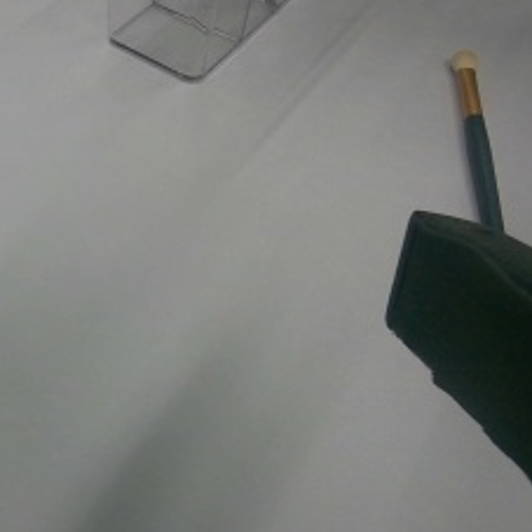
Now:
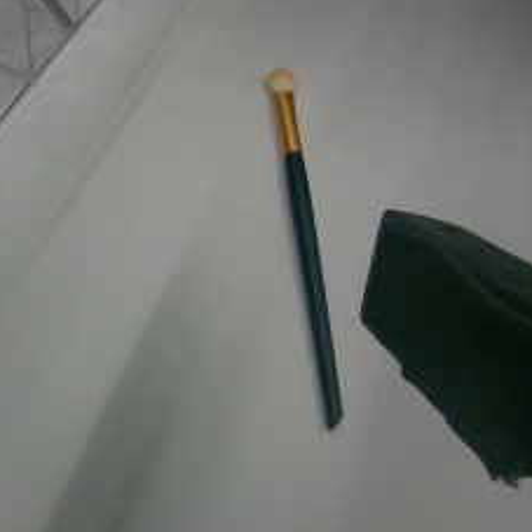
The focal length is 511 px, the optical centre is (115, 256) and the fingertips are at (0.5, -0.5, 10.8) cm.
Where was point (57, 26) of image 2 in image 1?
[262, 6]
